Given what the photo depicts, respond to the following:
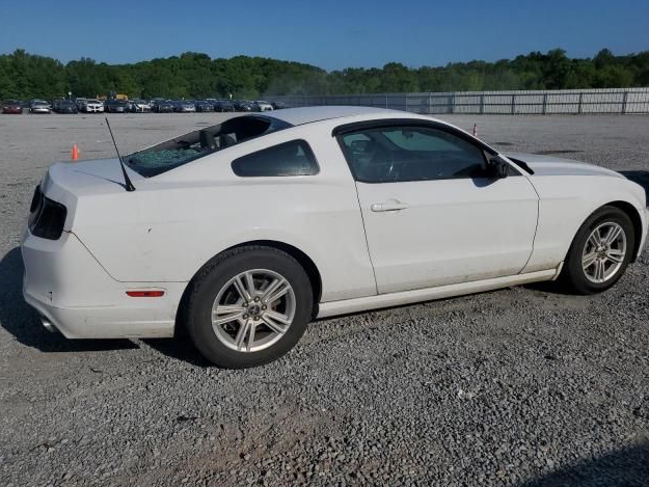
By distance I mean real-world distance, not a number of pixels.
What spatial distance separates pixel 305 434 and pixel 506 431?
1.01m

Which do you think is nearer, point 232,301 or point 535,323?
point 232,301

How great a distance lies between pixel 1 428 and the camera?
116 inches

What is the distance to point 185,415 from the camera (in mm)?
3070

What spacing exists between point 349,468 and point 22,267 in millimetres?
4205

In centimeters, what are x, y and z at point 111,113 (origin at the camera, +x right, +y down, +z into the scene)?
(-2138, -1304, 5772)

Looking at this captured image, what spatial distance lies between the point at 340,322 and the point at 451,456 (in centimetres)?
170

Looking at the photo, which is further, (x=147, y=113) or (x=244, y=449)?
(x=147, y=113)

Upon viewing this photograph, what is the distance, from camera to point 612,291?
191 inches

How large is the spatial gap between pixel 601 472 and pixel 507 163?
2.36 m

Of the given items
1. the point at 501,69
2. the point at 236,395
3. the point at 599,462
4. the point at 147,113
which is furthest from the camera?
the point at 501,69

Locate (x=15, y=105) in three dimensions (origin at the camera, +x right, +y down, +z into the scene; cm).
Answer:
(-3032, -1353, 5635)

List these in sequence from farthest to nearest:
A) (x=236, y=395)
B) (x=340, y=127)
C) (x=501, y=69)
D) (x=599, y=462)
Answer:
(x=501, y=69) → (x=340, y=127) → (x=236, y=395) → (x=599, y=462)

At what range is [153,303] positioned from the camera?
132 inches

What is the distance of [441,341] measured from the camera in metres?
3.94

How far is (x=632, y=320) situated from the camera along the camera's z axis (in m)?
4.26

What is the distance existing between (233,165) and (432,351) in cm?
177

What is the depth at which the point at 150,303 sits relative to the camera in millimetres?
3340

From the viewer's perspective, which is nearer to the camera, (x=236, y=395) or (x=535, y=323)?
(x=236, y=395)

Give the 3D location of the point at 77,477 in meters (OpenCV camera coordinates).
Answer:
(-1.11, 1.05, 2.58)

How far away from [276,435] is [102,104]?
62376mm

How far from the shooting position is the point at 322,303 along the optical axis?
3786mm

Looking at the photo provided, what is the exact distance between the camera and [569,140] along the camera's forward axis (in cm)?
1961
